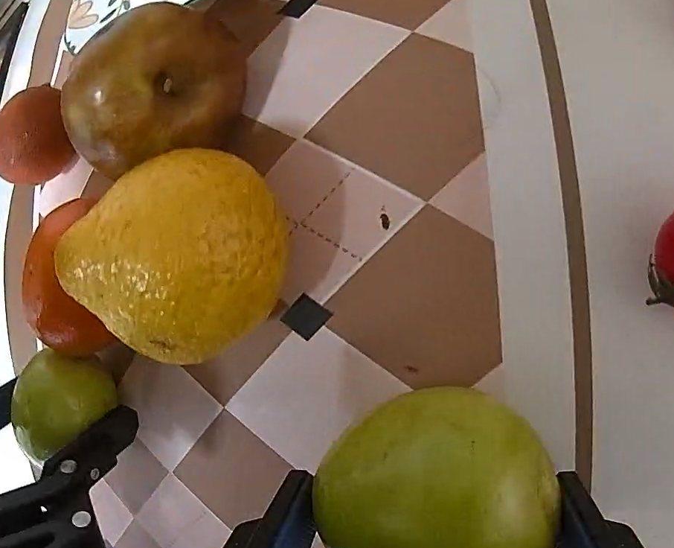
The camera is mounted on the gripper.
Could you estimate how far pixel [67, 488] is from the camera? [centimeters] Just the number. 12.8
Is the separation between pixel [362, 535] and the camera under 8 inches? Yep
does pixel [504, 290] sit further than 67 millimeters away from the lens Yep
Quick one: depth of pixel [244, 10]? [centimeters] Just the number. 17.1
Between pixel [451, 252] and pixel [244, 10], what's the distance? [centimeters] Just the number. 13.8
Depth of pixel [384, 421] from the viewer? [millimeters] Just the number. 95
